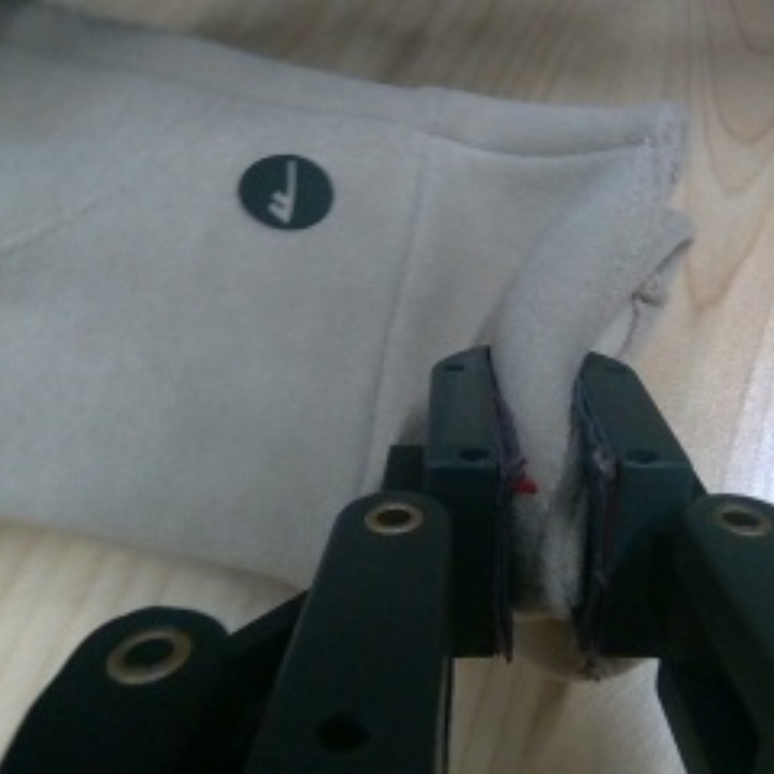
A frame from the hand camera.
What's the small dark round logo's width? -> It's about 0.7 in across.
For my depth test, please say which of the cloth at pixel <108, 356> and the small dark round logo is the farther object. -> It's the small dark round logo.
